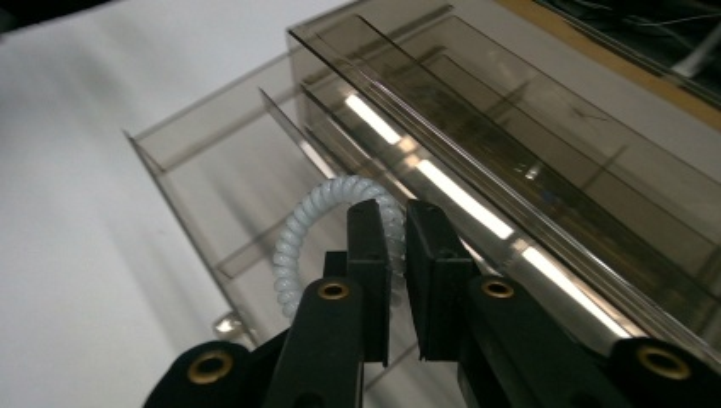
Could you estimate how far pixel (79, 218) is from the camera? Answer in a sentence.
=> Pixel (79, 218) has a depth from the camera of 9.6 inches.
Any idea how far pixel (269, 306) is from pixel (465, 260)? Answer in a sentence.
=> The distance separating pixel (269, 306) and pixel (465, 260) is roughly 6.8 inches.
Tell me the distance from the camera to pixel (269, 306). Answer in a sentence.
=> Pixel (269, 306) lies at roughly 8.6 inches from the camera.
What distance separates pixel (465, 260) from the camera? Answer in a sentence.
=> The distance from the camera to pixel (465, 260) comes out to 2.9 inches.
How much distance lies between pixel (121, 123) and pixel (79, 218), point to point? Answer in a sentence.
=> The distance of pixel (121, 123) from pixel (79, 218) is about 3.3 inches.
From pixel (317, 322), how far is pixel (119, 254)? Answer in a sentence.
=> Pixel (119, 254) lies at a distance from pixel (317, 322) of about 8.8 inches.
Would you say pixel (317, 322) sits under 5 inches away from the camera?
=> Yes
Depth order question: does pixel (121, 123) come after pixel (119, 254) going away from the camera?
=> Yes
